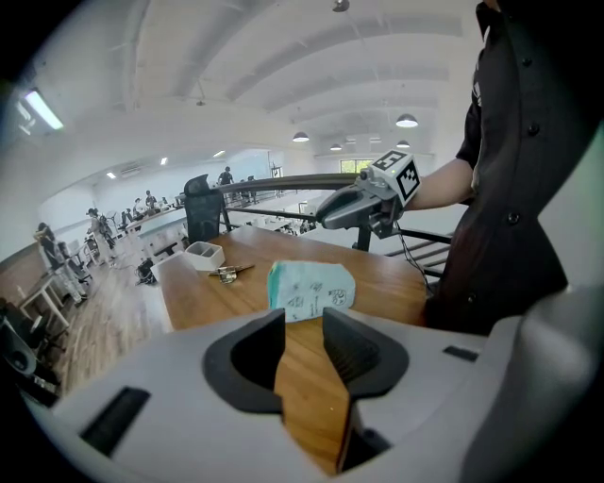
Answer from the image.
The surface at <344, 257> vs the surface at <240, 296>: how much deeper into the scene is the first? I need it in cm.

14.7

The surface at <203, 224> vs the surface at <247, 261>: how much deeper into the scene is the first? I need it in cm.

55.3

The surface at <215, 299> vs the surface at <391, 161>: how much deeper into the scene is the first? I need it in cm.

14.9

